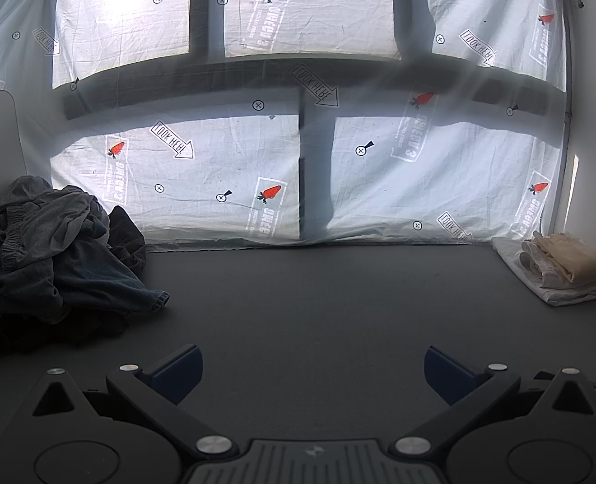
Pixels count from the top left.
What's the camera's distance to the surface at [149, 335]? Around 0.562m.
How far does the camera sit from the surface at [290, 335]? Estimated at 0.571m.
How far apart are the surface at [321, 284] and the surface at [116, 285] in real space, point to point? Looks like 0.430m.
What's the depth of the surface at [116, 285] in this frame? Looks like 0.581m.
